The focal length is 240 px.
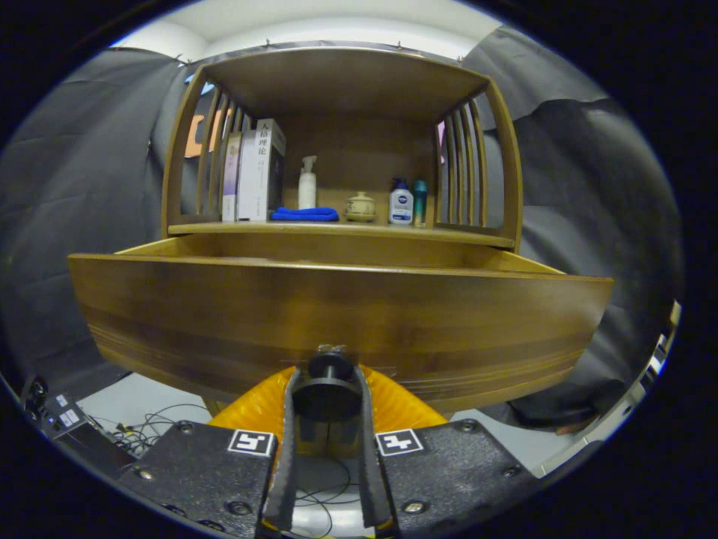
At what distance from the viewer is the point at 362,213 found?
586 millimetres

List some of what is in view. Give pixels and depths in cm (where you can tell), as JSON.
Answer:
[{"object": "countertop", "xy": [339, 230], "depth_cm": 31.1}, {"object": "dark round knob", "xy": [330, 367]}, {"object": "drawer", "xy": [339, 314], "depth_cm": 15.1}]

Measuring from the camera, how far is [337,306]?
0.490 feet

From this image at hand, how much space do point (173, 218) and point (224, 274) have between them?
28.1 cm

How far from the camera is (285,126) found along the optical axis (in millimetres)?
576

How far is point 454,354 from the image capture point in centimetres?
17.1

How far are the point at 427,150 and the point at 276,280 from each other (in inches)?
27.09

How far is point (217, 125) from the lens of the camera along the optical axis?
1.277ft

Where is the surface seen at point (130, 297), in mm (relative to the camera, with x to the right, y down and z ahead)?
(-182, 24, 131)

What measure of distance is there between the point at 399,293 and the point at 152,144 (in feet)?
4.739

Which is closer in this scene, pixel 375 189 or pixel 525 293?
pixel 525 293

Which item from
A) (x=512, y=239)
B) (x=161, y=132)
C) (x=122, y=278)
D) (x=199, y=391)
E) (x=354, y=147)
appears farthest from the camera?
(x=161, y=132)

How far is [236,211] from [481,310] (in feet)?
1.656

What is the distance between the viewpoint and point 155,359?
14.4 cm

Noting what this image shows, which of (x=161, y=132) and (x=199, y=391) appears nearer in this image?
(x=199, y=391)

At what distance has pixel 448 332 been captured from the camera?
165mm

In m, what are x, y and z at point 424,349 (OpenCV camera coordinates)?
(0.049, 0.066, 0.166)

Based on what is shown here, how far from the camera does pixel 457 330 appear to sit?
16.5cm
